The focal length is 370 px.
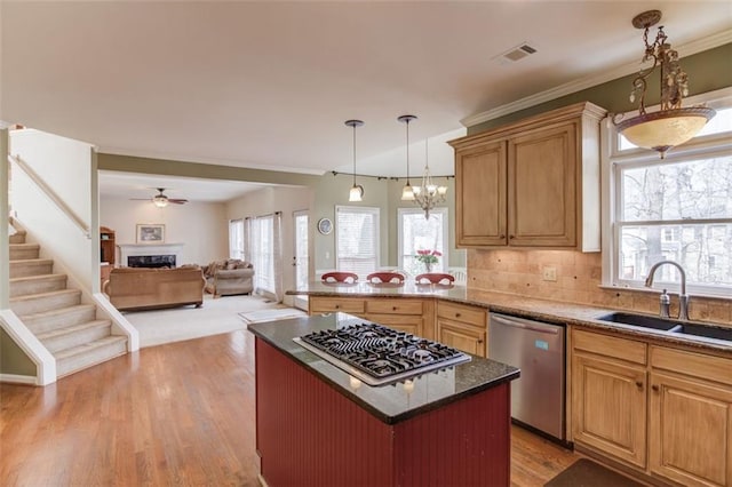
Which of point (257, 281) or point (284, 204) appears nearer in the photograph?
point (284, 204)

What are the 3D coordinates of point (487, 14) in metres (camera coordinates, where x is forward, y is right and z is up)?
(1.95, 0.64, 1.20)

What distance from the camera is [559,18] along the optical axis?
2.01 m

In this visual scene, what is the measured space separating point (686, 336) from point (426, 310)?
1.90 metres

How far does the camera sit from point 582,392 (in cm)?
237

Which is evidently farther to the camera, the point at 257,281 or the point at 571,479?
the point at 257,281

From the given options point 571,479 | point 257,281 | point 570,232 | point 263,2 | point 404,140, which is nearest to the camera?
point 263,2

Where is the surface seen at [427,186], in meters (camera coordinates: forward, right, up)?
(5.20, 0.85, 0.79)

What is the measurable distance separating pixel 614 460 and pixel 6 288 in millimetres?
5467

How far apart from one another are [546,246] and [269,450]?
2344 mm

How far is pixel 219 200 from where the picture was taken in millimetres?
11805

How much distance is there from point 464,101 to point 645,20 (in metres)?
1.35

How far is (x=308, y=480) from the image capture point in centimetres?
169

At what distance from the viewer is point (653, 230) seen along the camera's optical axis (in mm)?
2613

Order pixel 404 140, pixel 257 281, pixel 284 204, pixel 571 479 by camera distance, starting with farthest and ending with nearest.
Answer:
1. pixel 257 281
2. pixel 284 204
3. pixel 404 140
4. pixel 571 479

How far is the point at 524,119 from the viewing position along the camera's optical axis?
9.72 ft

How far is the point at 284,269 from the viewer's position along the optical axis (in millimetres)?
8312

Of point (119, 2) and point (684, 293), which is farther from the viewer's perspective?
point (684, 293)

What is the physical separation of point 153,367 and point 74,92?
290cm

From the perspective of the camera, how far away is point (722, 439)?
1.84 m

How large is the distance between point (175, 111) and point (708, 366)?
13.6 feet

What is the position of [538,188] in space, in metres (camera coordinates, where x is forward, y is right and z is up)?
(2.89, 1.33, 0.43)

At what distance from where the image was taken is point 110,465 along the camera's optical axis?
7.82 ft
